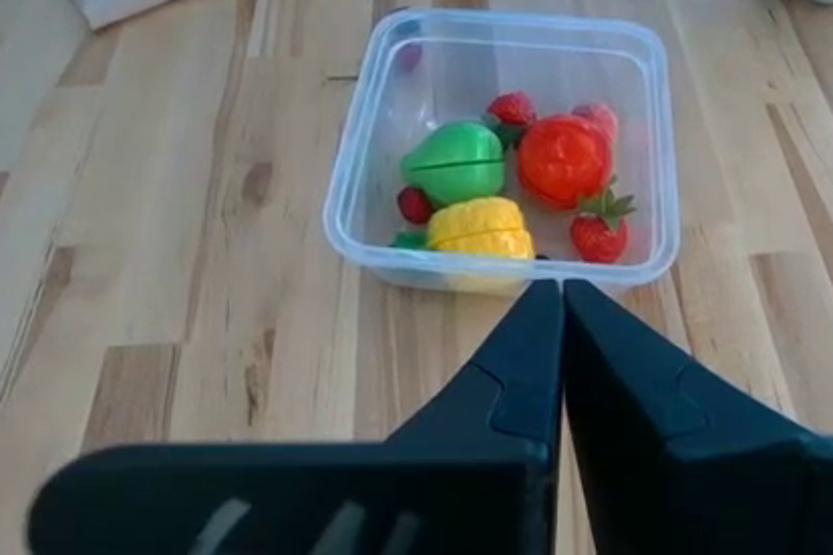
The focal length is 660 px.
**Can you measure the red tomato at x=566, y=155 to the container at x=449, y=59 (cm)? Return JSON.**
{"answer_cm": 10.1}

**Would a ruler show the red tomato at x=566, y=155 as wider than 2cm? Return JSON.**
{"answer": true}

